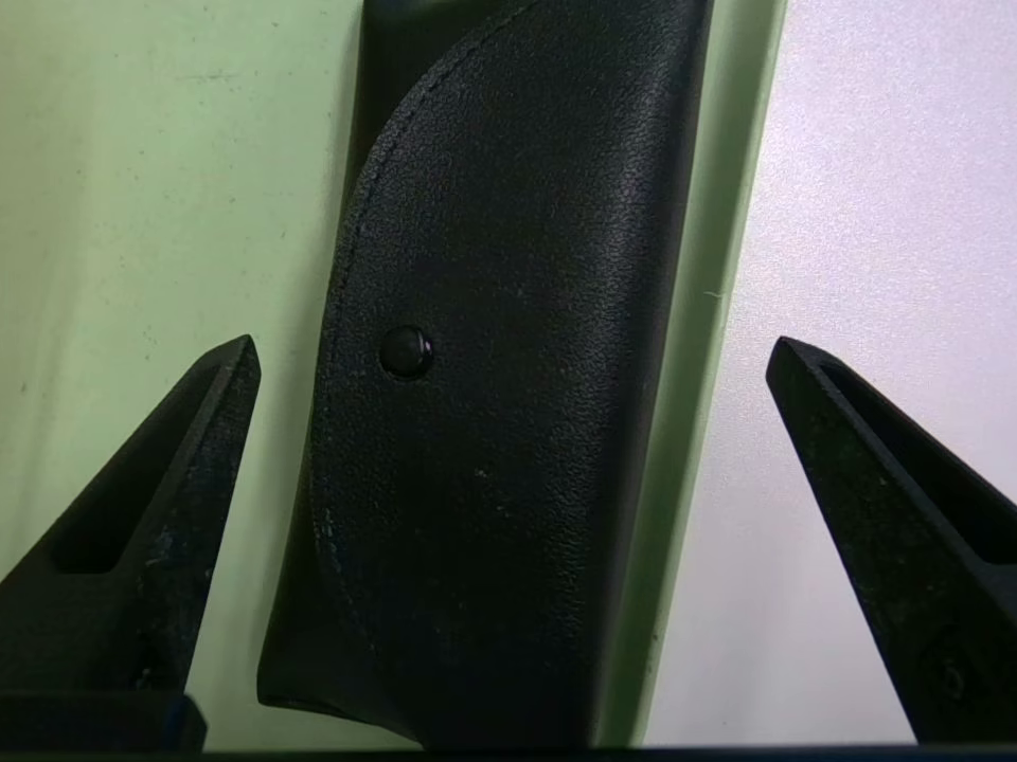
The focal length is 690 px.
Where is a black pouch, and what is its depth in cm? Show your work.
Location: (440, 638)
Endpoints: (322, 335), (654, 388)
Span in pixels = √((654 − 322)² + (388 − 335)²) = 336 px
Actual span ≈ 6.3 cm
Depth = focal length × actual span / span in pixels = 690 × 6.3 / 336 = 12.9 cm
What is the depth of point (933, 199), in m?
0.167
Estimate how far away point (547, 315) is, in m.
0.121
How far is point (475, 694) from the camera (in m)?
0.125
